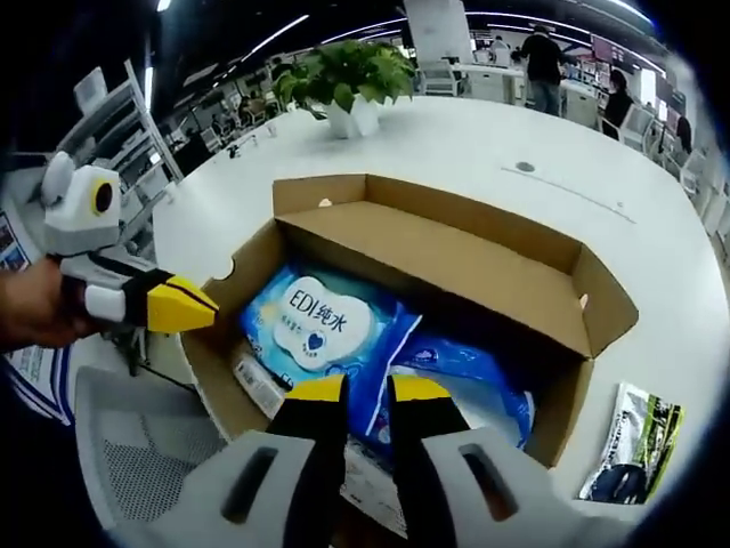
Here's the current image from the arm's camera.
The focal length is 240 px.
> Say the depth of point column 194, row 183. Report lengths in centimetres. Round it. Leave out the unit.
89
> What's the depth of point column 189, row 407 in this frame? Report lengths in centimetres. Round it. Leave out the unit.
20
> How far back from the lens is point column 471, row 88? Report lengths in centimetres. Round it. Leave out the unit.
212
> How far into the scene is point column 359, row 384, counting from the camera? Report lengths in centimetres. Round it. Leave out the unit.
15
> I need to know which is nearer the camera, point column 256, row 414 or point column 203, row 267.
point column 256, row 414
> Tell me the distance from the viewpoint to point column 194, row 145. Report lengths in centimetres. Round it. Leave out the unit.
185
